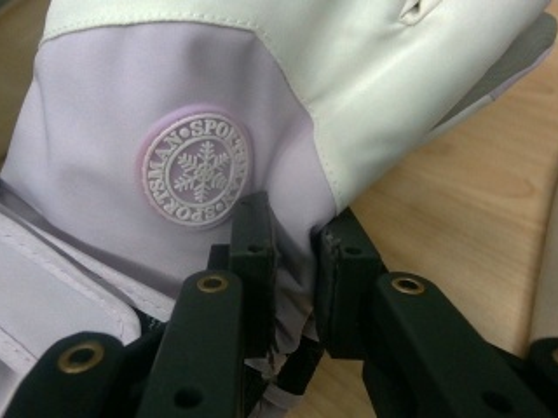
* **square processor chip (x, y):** square processor chip not found
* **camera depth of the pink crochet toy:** no pink crochet toy in view
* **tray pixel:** not in view
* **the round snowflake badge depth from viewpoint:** 9 centimetres
